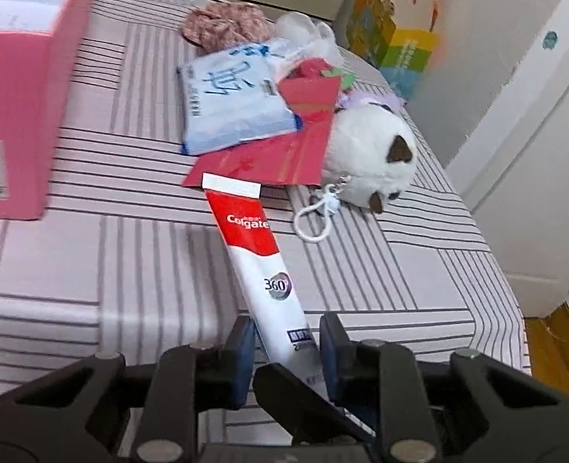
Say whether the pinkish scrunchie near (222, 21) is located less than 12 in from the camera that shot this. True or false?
False.

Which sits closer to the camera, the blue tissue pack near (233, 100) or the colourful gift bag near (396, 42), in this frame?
The blue tissue pack.

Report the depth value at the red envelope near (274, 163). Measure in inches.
10.8 in.

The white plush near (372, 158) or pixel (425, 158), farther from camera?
Pixel (425, 158).

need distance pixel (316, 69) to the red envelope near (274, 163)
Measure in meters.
0.179 m.

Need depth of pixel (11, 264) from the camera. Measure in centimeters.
18.4 cm.

